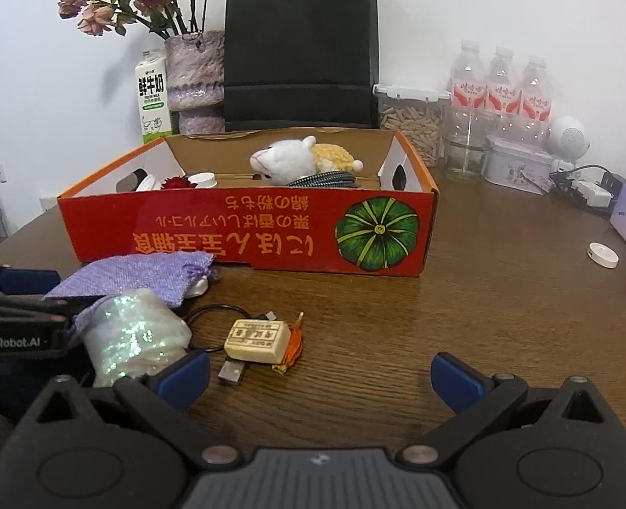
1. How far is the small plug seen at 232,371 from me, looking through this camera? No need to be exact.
Roughly 17 centimetres from the viewpoint.
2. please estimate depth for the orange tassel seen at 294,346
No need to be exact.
About 18 centimetres.
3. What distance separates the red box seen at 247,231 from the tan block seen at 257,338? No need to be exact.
approx 10 centimetres
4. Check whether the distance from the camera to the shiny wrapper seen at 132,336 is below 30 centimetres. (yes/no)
Yes.
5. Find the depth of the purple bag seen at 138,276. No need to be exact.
About 22 centimetres from the camera.
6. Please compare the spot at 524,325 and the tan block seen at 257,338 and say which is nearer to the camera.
the tan block seen at 257,338
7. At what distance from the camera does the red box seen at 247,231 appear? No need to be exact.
It's 25 centimetres away.
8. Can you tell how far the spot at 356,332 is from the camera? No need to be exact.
It's 21 centimetres away.
